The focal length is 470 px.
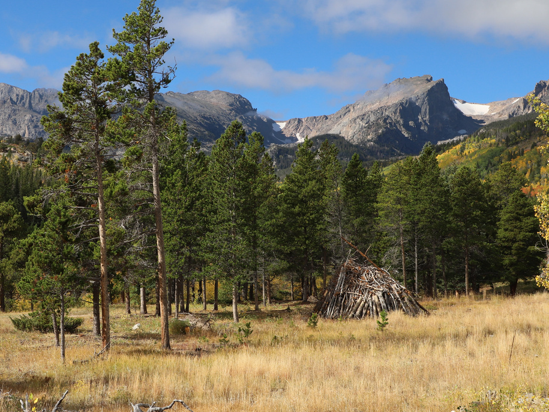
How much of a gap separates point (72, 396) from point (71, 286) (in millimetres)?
8747

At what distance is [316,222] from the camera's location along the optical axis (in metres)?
41.0

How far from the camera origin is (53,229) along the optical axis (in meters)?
19.6

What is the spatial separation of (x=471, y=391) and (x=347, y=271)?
21133mm

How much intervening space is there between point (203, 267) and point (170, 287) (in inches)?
351

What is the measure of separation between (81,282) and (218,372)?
30.9ft

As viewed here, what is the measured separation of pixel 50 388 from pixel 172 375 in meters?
3.55

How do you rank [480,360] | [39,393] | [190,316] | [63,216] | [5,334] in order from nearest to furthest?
[39,393] → [480,360] → [63,216] → [5,334] → [190,316]

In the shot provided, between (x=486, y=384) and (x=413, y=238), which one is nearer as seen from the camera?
(x=486, y=384)

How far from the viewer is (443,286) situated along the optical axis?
51.5 metres

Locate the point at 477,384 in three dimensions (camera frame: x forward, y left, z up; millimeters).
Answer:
(13395, -5013, -4460)

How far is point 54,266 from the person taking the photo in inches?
767

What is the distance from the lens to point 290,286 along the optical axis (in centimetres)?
6399

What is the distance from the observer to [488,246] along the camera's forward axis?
46.2m

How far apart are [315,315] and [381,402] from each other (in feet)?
55.8

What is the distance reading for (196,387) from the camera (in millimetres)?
13137

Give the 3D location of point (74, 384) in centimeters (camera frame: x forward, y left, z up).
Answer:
(1370, 604, -533)

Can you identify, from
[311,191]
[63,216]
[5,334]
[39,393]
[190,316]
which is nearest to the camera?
[39,393]

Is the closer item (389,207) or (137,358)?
(137,358)

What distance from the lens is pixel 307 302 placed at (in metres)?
42.8

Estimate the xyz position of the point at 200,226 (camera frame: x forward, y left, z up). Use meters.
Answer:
(32.75, 5.35, -1.37)

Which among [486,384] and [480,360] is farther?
[480,360]

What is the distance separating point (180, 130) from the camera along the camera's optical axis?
37.9 m
